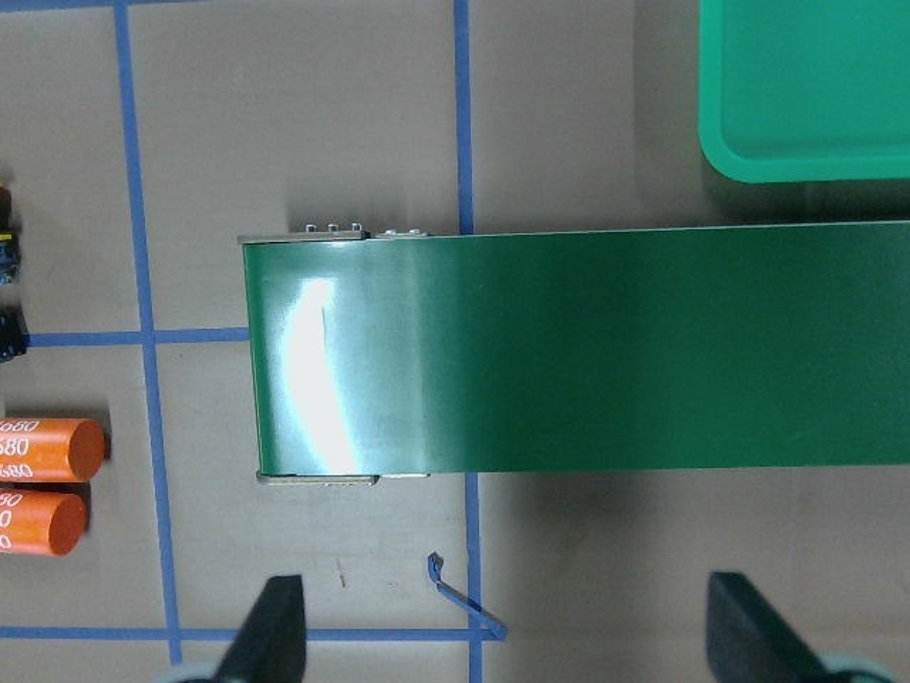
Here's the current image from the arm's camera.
With the gripper as reference, the orange cylinder seen at column 43, row 448 sits to the left.
Moving straight along its axis, the tool tip reaches the level of the orange cylinder seen at column 43, row 448 after 300mm.
